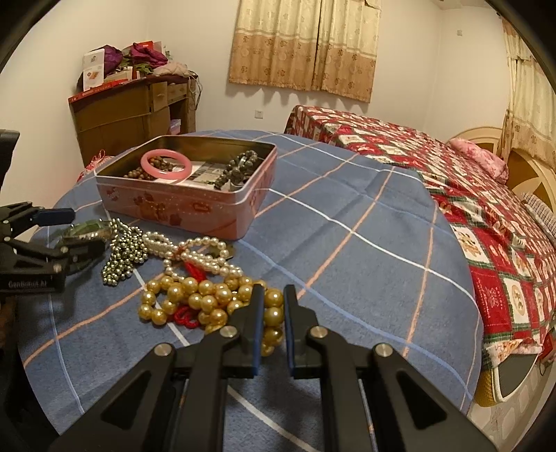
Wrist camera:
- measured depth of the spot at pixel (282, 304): 11 centimetres
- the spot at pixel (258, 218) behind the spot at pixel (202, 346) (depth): 16 centimetres
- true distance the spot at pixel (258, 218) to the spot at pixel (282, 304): 13 centimetres
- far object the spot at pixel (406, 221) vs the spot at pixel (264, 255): The spot at pixel (406, 221)
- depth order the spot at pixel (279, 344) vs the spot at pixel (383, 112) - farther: The spot at pixel (383, 112)
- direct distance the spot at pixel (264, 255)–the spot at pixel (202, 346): 12 centimetres
